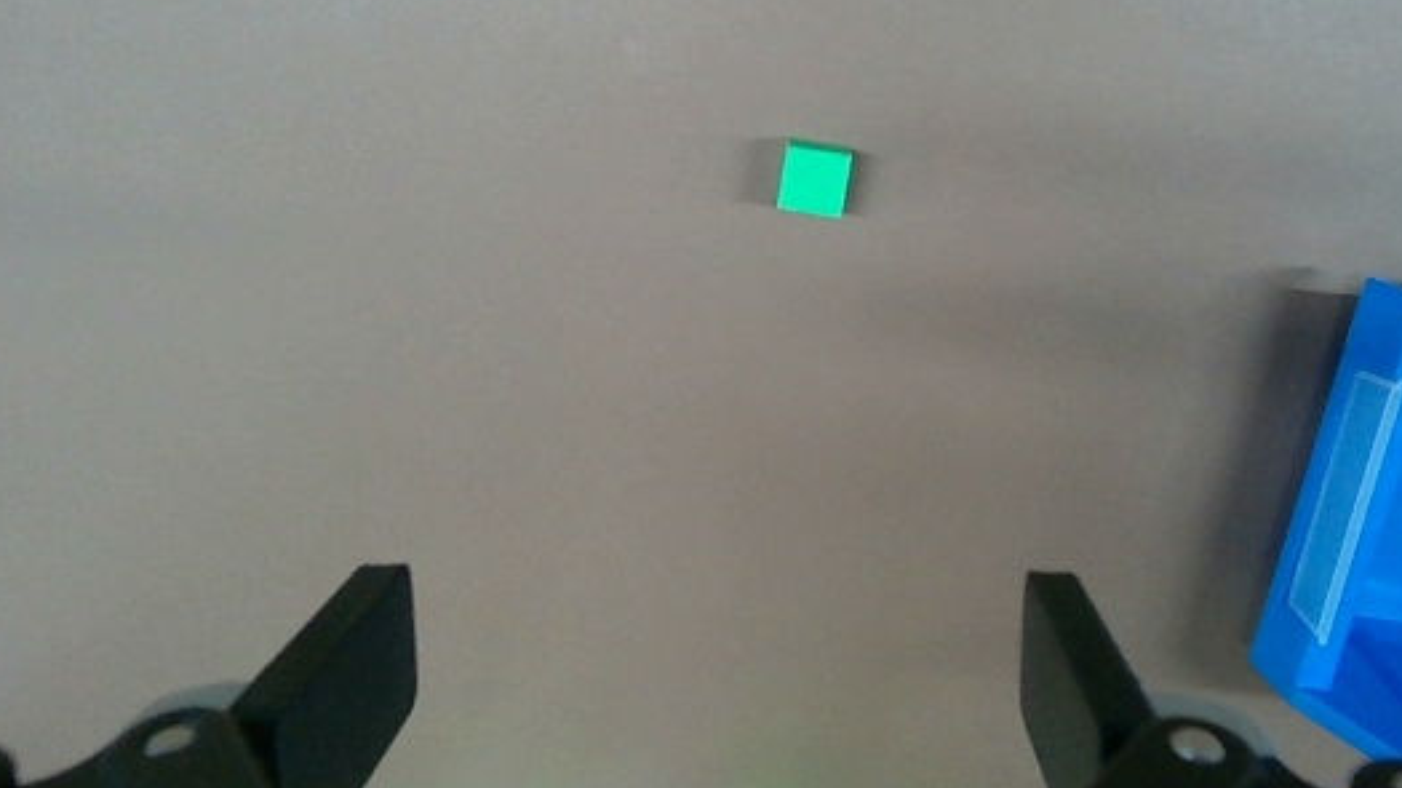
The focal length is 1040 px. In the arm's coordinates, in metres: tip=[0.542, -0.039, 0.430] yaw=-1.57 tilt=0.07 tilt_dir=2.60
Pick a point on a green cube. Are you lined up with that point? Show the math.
Green cube: pixel (815, 169)
Going straight down, the gripper lands at: (796, 241)
Error right in the picture ≈ 0.012 m
Error up in the picture ≈ 0.043 m
Picture right, in the arm's axes = (cos(yaw), sin(yaw)) = (cos(-1.57), sin(-1.57)) = (0.001, -1.000)
Picture up, in the arm's axes = (-sin(yaw), cos(yaw)) = (1.000, 0.001)
Move = error right × picture right + error up × picture up = 0.012 × (0.001, -1.000) + 0.043 × (1.000, 0.001) = (0.043, -0.012) m
Target = tip + move = (0.542, -0.039) + (0.043, -0.012) = (0.585, -0.051) m
Distance to move = √(0.043² + (-0.012)²) = 0.045 m
Lined up (within 0.02 m)? 0.045 ≥ 0.02, so no
